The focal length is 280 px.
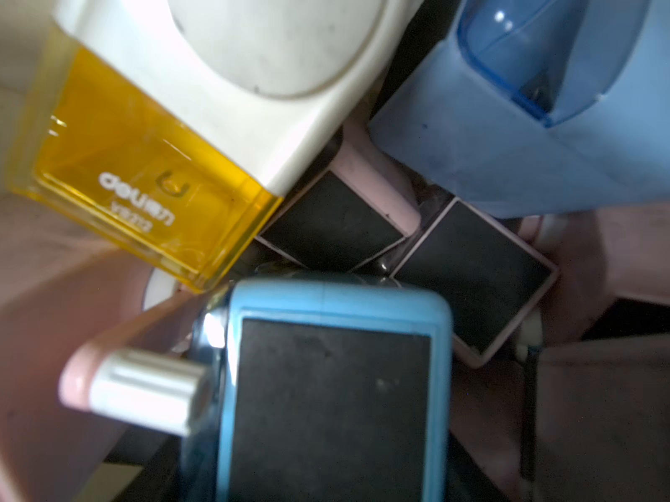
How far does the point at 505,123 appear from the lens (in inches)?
3.05

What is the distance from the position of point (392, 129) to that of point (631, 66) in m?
0.056

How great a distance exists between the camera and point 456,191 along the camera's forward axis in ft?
0.381

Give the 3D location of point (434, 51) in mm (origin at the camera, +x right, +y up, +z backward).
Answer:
(24, 45, -70)

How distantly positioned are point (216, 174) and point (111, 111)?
0.86 inches

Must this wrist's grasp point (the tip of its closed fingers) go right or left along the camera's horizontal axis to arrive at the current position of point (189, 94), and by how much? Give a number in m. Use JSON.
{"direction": "left", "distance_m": 0.019}

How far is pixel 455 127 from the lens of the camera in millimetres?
86

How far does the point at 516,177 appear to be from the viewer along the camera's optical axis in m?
0.094

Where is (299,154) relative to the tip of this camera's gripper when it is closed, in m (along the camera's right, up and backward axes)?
(0.001, 0.067, 0.040)

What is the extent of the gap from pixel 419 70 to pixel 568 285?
0.311 feet

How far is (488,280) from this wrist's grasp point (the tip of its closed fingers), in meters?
0.084

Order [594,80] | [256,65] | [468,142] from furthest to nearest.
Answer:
[468,142]
[594,80]
[256,65]

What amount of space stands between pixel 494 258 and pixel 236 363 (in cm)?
10.9

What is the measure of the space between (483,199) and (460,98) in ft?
0.162

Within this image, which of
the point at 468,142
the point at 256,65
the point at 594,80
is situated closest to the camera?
the point at 256,65

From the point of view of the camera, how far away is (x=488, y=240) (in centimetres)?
12.2

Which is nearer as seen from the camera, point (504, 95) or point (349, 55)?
point (349, 55)

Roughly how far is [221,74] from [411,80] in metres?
0.054

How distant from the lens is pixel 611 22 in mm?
67

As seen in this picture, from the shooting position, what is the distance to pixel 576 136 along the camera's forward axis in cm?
7.3

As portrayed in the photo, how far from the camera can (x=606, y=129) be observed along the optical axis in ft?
0.227

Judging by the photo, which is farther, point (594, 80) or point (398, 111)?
point (398, 111)

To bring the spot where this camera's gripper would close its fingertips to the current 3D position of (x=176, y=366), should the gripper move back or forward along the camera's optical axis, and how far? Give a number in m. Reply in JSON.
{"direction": "back", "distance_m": 0.042}

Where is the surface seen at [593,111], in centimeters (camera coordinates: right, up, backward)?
(5.6, 2.9, -6.7)

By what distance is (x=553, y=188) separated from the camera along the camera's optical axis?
92 millimetres

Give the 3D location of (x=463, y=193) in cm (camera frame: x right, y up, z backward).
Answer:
(5.0, 2.1, -11.6)

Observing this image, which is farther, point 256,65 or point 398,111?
point 398,111
